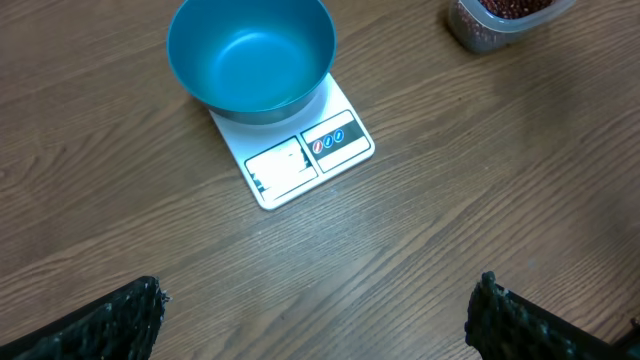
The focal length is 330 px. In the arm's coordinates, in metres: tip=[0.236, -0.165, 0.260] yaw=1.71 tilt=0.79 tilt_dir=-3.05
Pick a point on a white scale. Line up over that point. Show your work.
White scale: pixel (292, 153)
Where the gripper would land: (305, 292)
Offset right in the picture ≈ -0.020 m
Offset up in the picture ≈ 0.152 m
Picture right, in the arm's axes = (cos(yaw), sin(yaw)) = (cos(1.71), sin(1.71)) = (-0.139, 0.990)
Picture up, in the arm's axes = (-sin(yaw), cos(yaw)) = (-0.990, -0.139)
Move = offset right × picture right + offset up × picture up = -0.020 × (-0.139, 0.990) + 0.152 × (-0.990, -0.139) = (-0.148, -0.041) m
New position = tip + move = (0.236, -0.165) + (-0.148, -0.041) = (0.088, -0.206) m
Length of the move = √((-0.148)² + (-0.041)²) = 0.154 m
Lined up before moving (within 0.02 m)? 0.154 ≥ 0.02, so no
